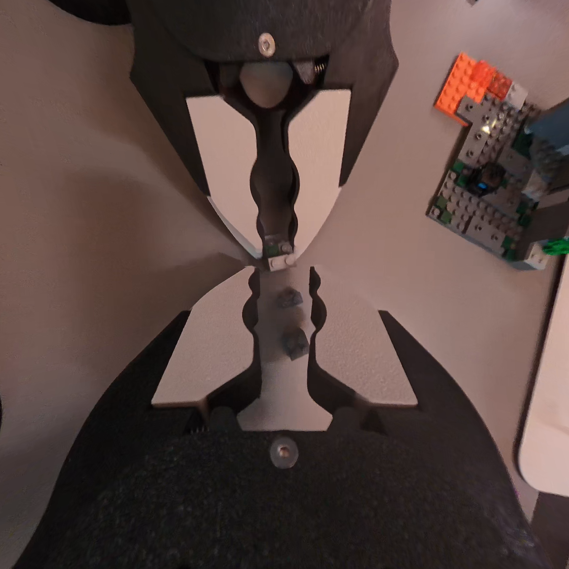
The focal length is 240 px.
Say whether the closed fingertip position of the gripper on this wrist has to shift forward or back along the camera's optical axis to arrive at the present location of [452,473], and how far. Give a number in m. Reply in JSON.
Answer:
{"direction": "back", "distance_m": 0.094}

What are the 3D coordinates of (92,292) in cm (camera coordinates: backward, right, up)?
(-15.6, -12.5, -0.5)

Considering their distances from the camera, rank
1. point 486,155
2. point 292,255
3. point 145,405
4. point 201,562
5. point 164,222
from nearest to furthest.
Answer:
1. point 201,562
2. point 145,405
3. point 292,255
4. point 164,222
5. point 486,155

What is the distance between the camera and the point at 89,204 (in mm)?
155

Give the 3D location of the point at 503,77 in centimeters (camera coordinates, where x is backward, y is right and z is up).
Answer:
(-19.1, 17.5, 16.6)

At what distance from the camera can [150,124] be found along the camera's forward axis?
0.161 metres

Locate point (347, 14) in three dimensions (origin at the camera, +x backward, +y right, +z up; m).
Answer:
(-0.080, 0.021, 0.091)

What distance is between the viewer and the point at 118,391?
0.065m

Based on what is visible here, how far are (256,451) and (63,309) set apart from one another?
0.564ft

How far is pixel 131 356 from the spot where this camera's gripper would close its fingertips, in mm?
118

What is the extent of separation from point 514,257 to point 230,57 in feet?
0.781

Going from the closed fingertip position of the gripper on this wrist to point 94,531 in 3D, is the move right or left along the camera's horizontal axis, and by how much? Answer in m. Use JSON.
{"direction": "left", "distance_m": 0.032}

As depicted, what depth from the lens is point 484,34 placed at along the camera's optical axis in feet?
0.643

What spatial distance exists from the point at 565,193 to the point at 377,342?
0.734 ft

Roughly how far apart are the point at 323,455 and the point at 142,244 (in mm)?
164

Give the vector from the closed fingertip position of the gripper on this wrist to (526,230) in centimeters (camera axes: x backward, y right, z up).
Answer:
(-5.0, 19.6, 3.5)

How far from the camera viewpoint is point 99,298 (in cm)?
15.6

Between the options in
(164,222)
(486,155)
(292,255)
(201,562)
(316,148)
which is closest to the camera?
(201,562)

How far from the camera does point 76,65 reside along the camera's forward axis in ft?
0.507

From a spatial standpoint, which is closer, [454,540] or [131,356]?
[454,540]

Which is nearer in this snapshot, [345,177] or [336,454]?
[336,454]

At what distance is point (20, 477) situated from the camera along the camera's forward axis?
0.489 ft

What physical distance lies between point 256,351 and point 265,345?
98 millimetres

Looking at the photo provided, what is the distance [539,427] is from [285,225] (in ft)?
0.875

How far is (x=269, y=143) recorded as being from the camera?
172 millimetres

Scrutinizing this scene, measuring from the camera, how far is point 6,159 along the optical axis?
14.9 centimetres

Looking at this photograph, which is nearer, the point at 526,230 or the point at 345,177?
the point at 345,177
